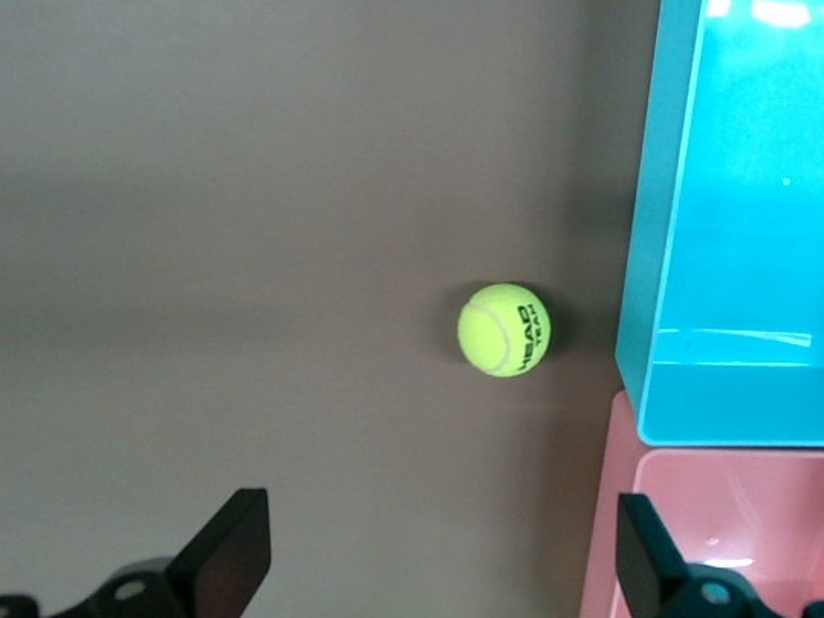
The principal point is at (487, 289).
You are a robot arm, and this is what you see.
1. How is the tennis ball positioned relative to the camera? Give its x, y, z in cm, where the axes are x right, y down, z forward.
(1.2, 2.4, 40.1)
